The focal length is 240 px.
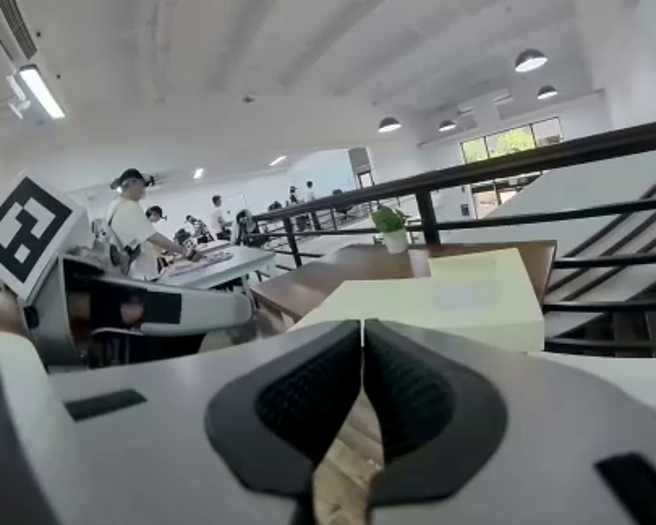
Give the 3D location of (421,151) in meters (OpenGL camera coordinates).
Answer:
(2.530, 2.938, -5.821)

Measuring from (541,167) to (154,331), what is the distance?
0.96m

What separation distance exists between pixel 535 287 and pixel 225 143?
5.18 metres

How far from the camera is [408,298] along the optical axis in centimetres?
61.1

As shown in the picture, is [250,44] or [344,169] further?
[344,169]

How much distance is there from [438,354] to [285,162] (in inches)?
234.43

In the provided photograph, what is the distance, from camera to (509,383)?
0.06 meters

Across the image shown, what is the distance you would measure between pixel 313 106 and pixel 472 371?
577.5cm

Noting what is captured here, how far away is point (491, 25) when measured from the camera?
2338mm

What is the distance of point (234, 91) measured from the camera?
394.1cm

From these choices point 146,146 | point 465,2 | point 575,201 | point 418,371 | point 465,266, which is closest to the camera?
point 418,371

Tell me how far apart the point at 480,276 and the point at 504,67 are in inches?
246.84

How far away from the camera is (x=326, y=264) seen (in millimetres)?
1134

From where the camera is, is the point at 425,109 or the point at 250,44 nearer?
the point at 250,44

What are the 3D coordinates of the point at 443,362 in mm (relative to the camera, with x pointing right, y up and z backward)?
(36, -34, -75)

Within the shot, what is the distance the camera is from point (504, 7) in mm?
1873

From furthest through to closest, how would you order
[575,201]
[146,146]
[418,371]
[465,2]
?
[146,146] > [465,2] > [575,201] > [418,371]

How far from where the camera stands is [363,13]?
2398 millimetres

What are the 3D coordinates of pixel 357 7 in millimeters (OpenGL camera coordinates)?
(307, 3583, -2297)

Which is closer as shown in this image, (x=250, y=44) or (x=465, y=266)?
(x=465, y=266)

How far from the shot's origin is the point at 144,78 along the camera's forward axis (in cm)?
267.1

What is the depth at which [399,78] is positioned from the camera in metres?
4.25

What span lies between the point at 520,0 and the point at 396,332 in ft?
16.50
